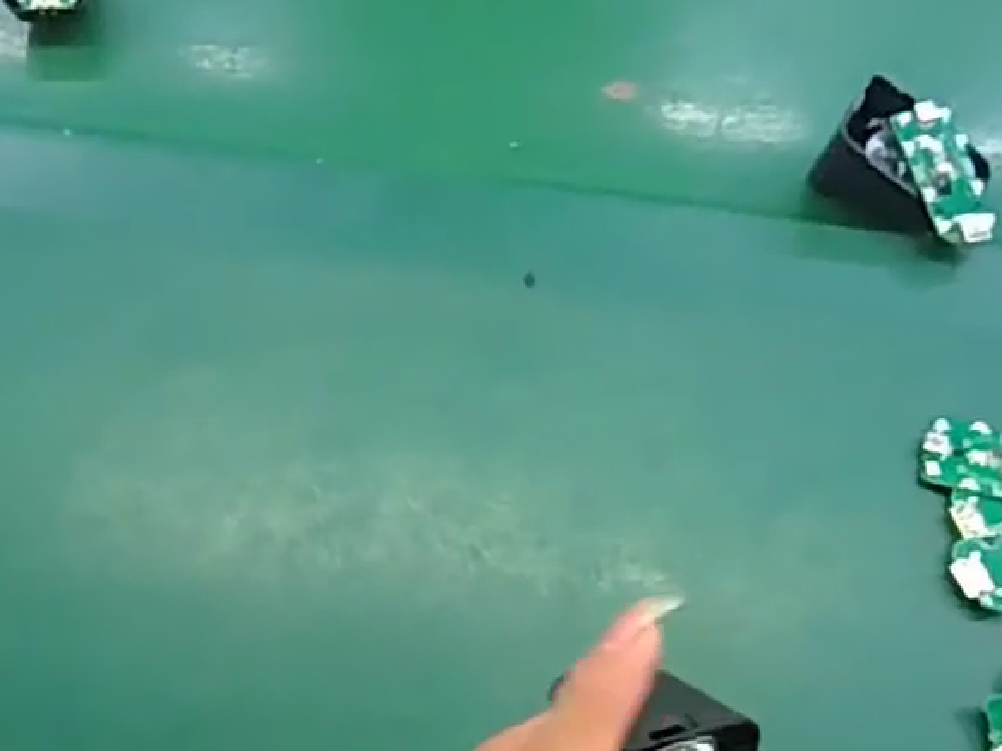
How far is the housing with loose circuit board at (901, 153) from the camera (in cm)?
46.8
